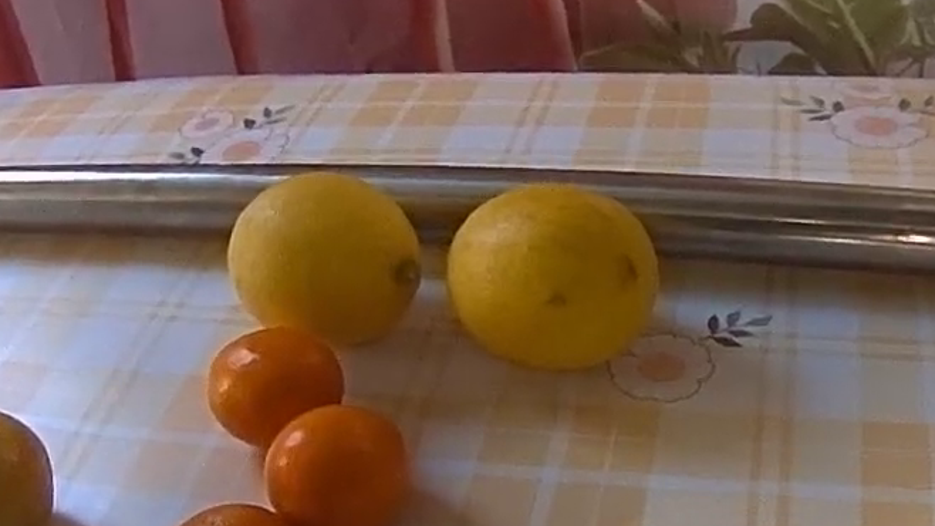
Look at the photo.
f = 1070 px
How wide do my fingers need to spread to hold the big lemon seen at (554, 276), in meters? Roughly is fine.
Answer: 0.06 m.
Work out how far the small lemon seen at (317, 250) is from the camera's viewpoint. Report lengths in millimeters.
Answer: 309 mm.
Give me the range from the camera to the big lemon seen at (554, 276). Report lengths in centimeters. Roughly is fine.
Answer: 29 cm.
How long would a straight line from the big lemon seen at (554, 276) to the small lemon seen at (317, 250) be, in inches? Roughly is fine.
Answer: 3 in.
